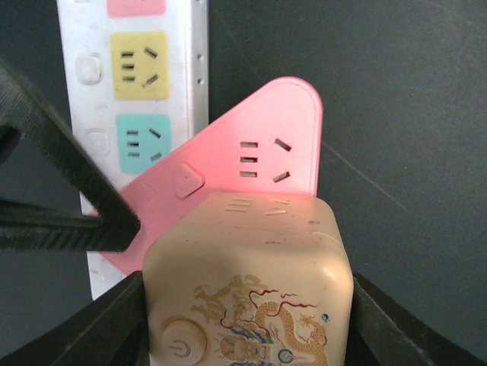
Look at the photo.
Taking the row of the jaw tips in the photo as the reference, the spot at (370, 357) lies below it.
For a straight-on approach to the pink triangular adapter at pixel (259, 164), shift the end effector 0.5 centimeters right and 2.6 centimeters up.
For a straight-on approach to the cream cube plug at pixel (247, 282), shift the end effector 0.0 centimeters right and 1.7 centimeters up.
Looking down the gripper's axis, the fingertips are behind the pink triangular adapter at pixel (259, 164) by 4.3 centimeters.
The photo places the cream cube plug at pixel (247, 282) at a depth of 7.5 centimeters.
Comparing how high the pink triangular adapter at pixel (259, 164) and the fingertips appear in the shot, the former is higher.
